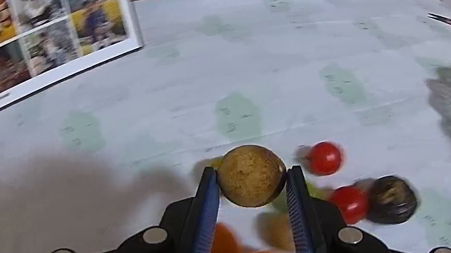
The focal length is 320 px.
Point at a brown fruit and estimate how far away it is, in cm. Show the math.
Pixel: (251, 176)
Opposite edges: (243, 145), (260, 206)
Apparent size = sqrt((260 - 243)^2 + (206 - 145)^2) = 63 px
True size ≈ 2.4 cm
Distance from the camera = focal length * true size / apparent size = 320 * 2.4 / 63 = 12.2 cm
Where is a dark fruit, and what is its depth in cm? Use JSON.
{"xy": [393, 199], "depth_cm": 19.6}
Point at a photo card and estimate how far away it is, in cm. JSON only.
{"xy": [25, 37], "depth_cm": 29.6}
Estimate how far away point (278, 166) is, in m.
0.119
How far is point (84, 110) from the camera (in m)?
0.299
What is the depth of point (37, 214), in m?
0.198
